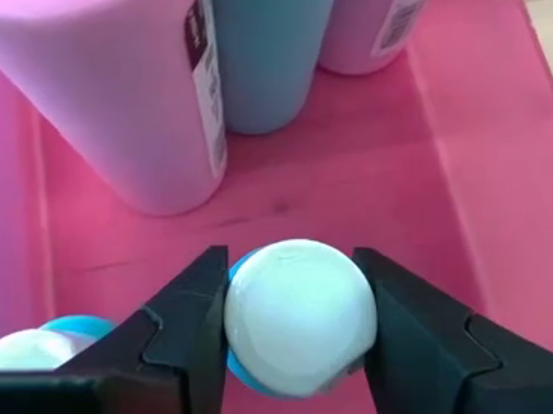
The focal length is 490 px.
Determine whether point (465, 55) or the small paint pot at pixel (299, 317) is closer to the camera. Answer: From the camera's viewpoint, the closer of point (465, 55) and the small paint pot at pixel (299, 317) is the small paint pot at pixel (299, 317).
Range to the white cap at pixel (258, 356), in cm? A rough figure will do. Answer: The range from the camera to the white cap at pixel (258, 356) is 9 cm.
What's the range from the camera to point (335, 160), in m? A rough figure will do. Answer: The range from the camera to point (335, 160) is 0.21 m.
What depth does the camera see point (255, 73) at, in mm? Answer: Looking through the camera, point (255, 73) is about 154 mm away.
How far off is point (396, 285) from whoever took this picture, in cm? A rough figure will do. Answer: From the lens, point (396, 285) is about 9 cm away.
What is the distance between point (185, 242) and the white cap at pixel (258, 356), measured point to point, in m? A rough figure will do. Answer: From point (185, 242) to the white cap at pixel (258, 356) it is 0.12 m.
